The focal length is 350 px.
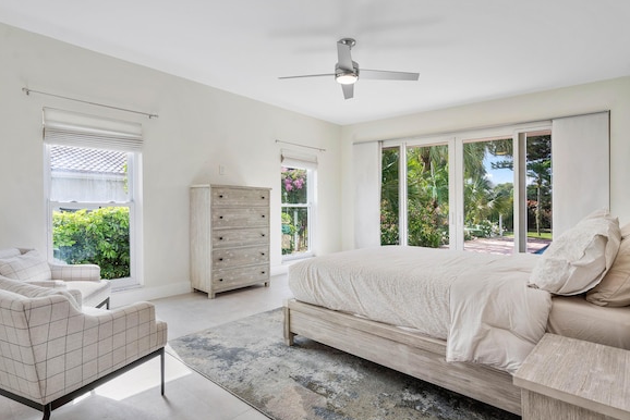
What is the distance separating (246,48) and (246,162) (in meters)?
1.89

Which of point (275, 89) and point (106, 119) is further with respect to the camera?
point (275, 89)

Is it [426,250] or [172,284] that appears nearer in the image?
[426,250]

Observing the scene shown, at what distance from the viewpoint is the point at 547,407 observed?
1093mm

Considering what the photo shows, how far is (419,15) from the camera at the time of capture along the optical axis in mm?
2813

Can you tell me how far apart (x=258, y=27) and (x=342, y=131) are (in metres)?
3.84

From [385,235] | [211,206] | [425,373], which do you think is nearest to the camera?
[425,373]

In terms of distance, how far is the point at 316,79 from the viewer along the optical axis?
4.23 metres

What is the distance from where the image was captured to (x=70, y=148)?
346 cm

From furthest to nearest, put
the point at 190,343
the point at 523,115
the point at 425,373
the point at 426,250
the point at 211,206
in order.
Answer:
the point at 523,115 → the point at 211,206 → the point at 426,250 → the point at 190,343 → the point at 425,373

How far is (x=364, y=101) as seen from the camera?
5.16 meters

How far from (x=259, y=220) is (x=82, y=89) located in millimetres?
2397

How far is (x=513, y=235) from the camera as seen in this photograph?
16.3 feet

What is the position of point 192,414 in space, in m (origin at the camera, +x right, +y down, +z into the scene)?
(-0.66, 1.10, 1.86)

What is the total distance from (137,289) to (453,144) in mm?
4805

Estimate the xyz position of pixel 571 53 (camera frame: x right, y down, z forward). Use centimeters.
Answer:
(255, -156, 356)

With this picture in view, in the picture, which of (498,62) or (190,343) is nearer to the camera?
(190,343)

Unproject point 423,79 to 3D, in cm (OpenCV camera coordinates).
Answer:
(130, -157, 426)

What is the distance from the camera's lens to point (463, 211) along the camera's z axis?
542 centimetres

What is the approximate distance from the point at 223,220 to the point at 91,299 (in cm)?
179

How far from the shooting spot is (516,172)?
16.2ft

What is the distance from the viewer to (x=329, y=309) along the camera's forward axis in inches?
98.9

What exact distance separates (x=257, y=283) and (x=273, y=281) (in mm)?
445
